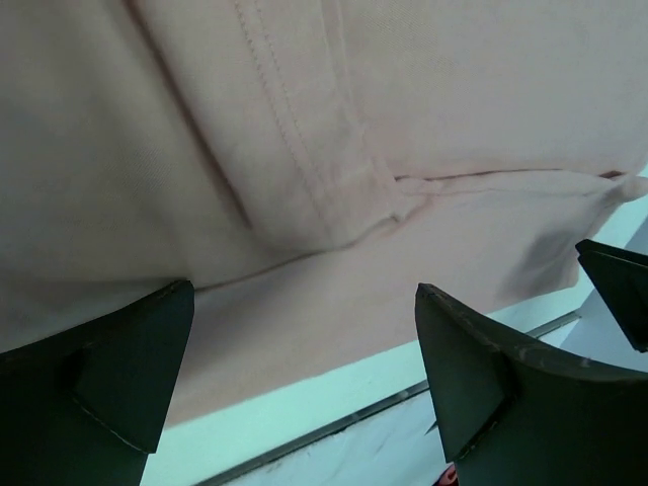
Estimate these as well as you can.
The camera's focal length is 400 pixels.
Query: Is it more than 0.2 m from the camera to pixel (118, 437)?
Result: nope
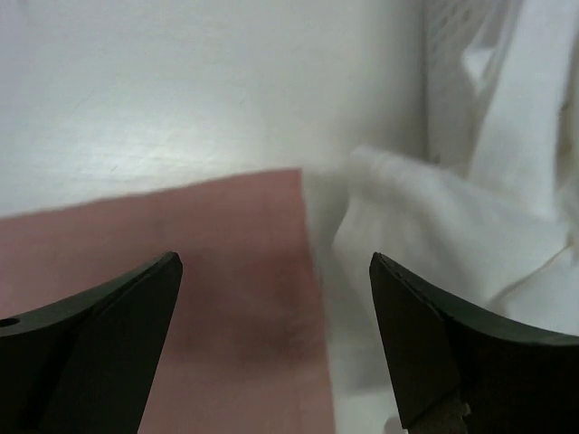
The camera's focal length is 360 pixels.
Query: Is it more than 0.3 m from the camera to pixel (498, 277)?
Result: nope
